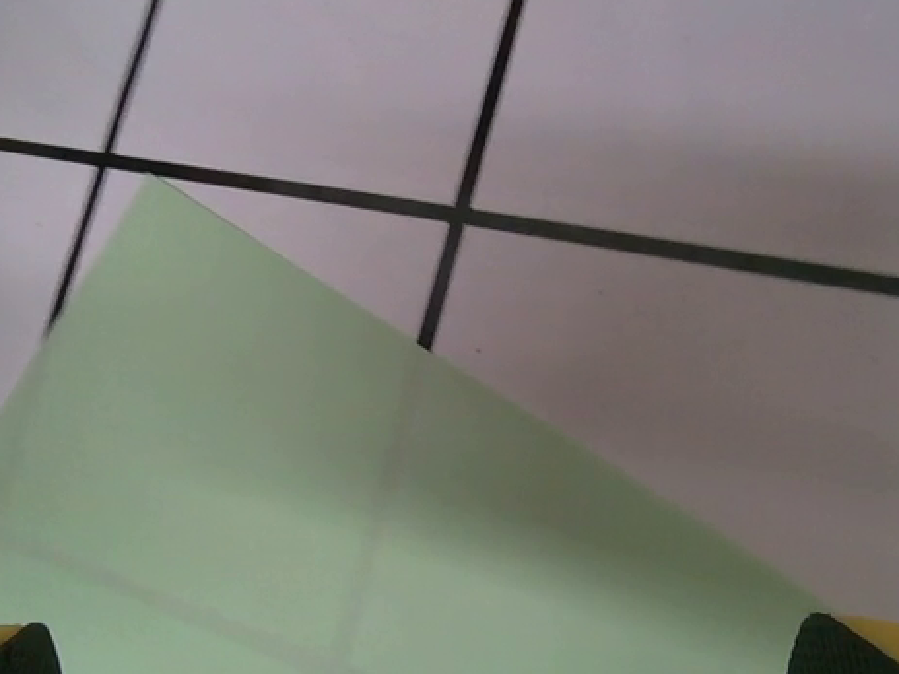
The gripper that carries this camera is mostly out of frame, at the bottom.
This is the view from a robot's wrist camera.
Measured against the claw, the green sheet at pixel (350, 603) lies left.
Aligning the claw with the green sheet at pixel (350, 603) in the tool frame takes 0.6 inches to the left and 1.6 inches down.
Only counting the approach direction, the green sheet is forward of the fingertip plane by 2.2 inches.
